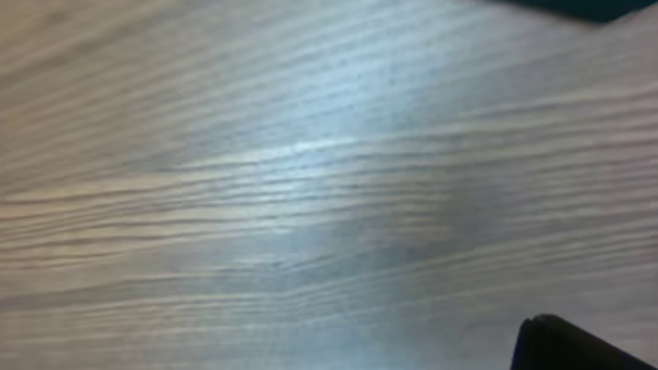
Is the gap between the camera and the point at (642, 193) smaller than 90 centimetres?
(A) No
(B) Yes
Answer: (B) Yes
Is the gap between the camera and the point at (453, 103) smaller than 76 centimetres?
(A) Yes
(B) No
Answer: (A) Yes
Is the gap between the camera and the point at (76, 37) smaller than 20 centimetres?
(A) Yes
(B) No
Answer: (B) No
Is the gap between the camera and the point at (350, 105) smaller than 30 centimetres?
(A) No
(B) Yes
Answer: (A) No
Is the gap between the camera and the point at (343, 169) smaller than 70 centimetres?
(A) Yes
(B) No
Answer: (A) Yes
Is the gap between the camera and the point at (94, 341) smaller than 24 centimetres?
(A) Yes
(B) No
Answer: (B) No
